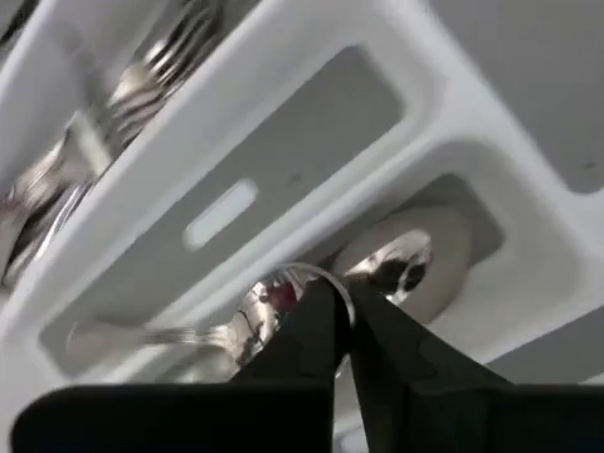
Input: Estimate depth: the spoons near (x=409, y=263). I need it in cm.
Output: 15.3 centimetres
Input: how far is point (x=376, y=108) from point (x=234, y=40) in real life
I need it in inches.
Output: 2.3 inches
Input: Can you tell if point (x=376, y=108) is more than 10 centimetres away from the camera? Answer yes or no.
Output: Yes
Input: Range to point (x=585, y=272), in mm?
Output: 109 millimetres
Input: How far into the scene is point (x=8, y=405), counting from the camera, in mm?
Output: 207 millimetres
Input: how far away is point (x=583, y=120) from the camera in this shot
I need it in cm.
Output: 13.3 centimetres
